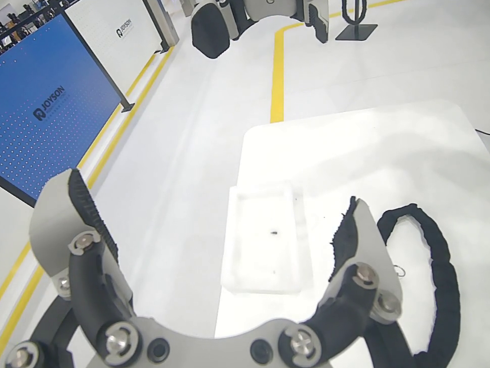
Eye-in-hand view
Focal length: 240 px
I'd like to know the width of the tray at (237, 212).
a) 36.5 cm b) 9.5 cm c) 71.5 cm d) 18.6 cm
d
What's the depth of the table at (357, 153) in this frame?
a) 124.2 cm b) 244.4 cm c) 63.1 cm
c
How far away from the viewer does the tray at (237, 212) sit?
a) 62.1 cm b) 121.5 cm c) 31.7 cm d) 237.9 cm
a
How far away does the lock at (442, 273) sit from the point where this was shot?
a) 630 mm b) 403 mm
b
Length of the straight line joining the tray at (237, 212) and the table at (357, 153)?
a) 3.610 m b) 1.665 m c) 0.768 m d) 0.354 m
d
